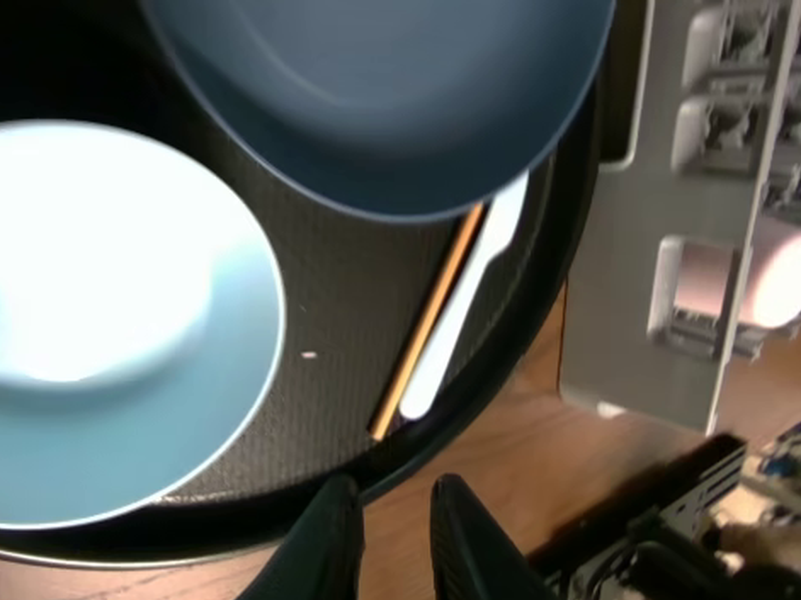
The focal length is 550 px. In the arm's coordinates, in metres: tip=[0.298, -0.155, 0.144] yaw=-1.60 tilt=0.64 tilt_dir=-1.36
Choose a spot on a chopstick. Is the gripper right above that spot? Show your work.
Chopstick: pixel (383, 418)
Where the gripper would land: (167, 297)
Gap right in the picture ≈ 0.096 m
Gap up in the picture ≈ -0.080 m
Picture right, in the arm's axes = (cos(yaw), sin(yaw)) = (cos(-1.60), sin(-1.60)) = (-0.029, -1.000)
Picture up, in the arm's axes = (-sin(yaw), cos(yaw)) = (1.000, -0.029)
Move = gap right × picture right + gap up × picture up = 0.096 × (-0.029, -1.000) + (-0.080) × (1.000, -0.029) = (-0.083, -0.094) m
New position = tip + move = (0.298, -0.155) + (-0.083, -0.094) = (0.215, -0.249) m
Distance to move = √((-0.083)² + (-0.094)²) = 0.125 m
Lined up (within 0.02 m)? 0.125 ≥ 0.02, so no
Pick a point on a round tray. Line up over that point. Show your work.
Round tray: pixel (361, 266)
Where the gripper would land: (167, 297)
Gap right in the picture ≈ 0.087 m
Gap up in the picture ≈ 0.001 m
Picture right, in the arm's axes = (cos(yaw), sin(yaw)) = (cos(-1.60), sin(-1.60)) = (-0.029, -1.000)
Picture up, in the arm's axes = (-sin(yaw), cos(yaw)) = (1.000, -0.029)
Move = gap right × picture right + gap up × picture up = 0.087 × (-0.029, -1.000) + 0.001 × (1.000, -0.029) = (-0.002, -0.087) m
New position = tip + move = (0.298, -0.155) + (-0.002, -0.087) = (0.296, -0.242) m
Distance to move = √((-0.002)² + (-0.087)²) = 0.087 m
Lined up to begin with (within 0.02 m)? 0.087 ≥ 0.02, so no
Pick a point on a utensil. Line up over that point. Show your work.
Utensil: pixel (504, 211)
Where the gripper would land: (167, 297)
Gap right in the picture ≈ 0.171 m
Gap up in the picture ≈ 0.021 m
Picture right, in the arm's axes = (cos(yaw), sin(yaw)) = (cos(-1.60), sin(-1.60)) = (-0.029, -1.000)
Picture up, in the arm's axes = (-sin(yaw), cos(yaw)) = (1.000, -0.029)
Move = gap right × picture right + gap up × picture up = 0.171 × (-0.029, -1.000) + 0.021 × (1.000, -0.029) = (0.016, -0.172) m
New position = tip + move = (0.298, -0.155) + (0.016, -0.172) = (0.314, -0.327) m
Distance to move = √(0.016² + (-0.172)²) = 0.173 m
Lined up to begin with (within 0.02 m)? 0.173 ≥ 0.02, so no
